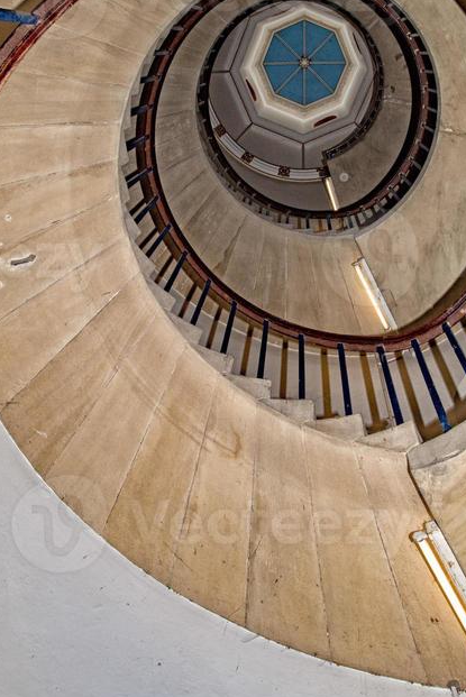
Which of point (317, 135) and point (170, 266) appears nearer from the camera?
point (170, 266)

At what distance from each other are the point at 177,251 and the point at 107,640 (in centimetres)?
377

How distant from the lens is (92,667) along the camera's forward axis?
144 inches

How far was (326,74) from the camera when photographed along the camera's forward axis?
39.6ft

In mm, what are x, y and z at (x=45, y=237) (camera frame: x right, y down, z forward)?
(-1361, -823, 4350)

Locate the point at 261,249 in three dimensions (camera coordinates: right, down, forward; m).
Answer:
(0.39, -1.37, 8.03)

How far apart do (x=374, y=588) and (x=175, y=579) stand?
51.0 inches

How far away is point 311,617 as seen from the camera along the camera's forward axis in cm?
398

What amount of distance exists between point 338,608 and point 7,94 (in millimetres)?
4017

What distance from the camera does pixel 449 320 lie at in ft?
16.3

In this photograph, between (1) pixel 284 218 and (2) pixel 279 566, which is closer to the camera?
(2) pixel 279 566

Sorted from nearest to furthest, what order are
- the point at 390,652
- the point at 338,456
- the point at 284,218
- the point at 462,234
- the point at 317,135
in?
the point at 390,652 → the point at 338,456 → the point at 462,234 → the point at 284,218 → the point at 317,135

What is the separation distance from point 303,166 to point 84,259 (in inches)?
292

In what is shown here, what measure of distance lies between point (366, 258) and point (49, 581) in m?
5.11

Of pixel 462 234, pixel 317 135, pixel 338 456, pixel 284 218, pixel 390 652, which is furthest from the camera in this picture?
pixel 317 135

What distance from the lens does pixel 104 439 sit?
4185 millimetres

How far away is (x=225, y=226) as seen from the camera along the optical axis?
819 cm

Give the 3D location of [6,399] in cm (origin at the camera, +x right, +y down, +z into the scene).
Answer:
(-143, 30, 393)

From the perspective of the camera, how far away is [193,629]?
3836 millimetres

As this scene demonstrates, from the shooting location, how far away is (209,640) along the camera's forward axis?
383cm

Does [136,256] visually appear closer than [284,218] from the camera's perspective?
Yes

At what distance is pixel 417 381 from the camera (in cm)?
627

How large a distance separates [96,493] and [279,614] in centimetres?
138
